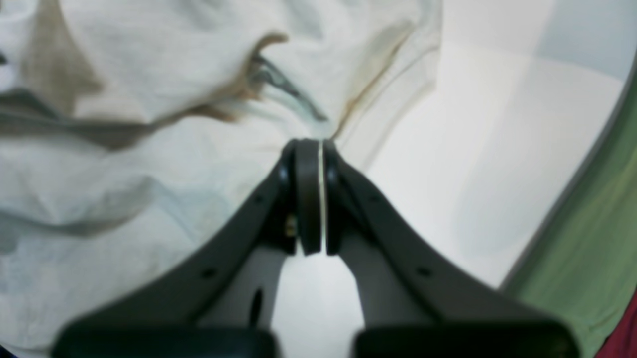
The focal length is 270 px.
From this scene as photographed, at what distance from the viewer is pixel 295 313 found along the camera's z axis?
0.665ft

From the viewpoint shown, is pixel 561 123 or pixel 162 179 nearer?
pixel 162 179

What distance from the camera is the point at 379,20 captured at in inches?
5.94

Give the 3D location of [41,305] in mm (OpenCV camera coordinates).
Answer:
(-149, 68, 143)

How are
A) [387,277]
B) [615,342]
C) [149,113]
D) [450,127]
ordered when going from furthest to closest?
1. [615,342]
2. [450,127]
3. [149,113]
4. [387,277]

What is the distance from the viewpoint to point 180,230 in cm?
15.3

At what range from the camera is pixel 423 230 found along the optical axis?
8.16 inches

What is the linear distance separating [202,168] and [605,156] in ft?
1.03

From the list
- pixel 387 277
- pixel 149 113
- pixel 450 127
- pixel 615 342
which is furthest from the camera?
pixel 615 342

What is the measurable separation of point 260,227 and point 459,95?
0.18m

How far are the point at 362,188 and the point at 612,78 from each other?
26.4 cm

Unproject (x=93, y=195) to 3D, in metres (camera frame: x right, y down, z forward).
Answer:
(-0.115, 0.008, 0.138)

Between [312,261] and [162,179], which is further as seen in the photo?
[312,261]

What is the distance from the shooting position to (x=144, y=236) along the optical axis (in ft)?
0.49

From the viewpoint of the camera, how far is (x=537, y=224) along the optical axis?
0.23 metres

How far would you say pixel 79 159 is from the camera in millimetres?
138

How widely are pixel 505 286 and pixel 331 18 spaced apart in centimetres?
25.2

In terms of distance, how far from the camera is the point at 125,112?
0.14 m

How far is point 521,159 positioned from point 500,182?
0.02 metres

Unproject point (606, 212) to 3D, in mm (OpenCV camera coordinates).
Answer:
(255, 29, 237)

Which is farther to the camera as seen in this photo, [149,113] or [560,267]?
[560,267]

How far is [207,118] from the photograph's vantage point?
0.15 meters

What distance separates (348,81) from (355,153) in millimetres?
45
